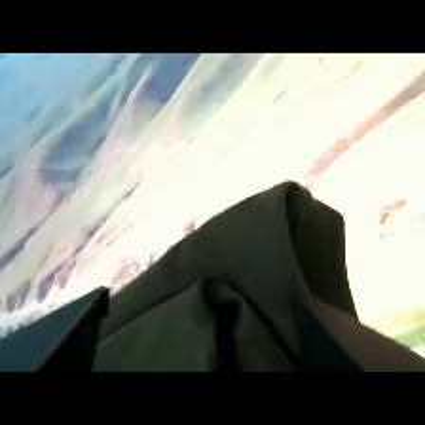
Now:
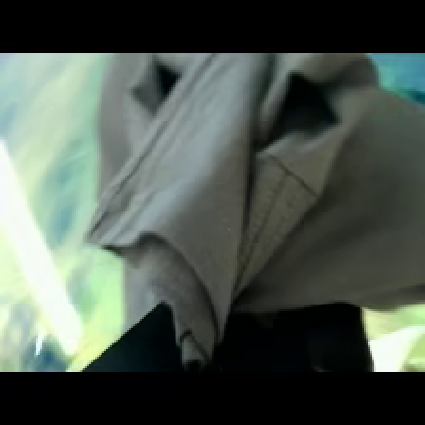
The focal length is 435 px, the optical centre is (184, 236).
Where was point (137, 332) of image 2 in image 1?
on the gripper
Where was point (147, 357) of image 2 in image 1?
on the gripper
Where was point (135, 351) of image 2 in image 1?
on the gripper
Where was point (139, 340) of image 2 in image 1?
on the gripper
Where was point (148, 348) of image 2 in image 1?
on the gripper
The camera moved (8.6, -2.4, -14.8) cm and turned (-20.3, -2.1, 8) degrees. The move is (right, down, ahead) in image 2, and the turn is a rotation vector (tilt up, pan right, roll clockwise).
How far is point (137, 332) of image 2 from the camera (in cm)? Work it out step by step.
Match in image 1: it moves with the camera, so can't triangulate
Depth ~ 12.2 cm
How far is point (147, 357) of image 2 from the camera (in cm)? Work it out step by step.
Match in image 1: it moves with the camera, so can't triangulate
Depth ~ 10.8 cm
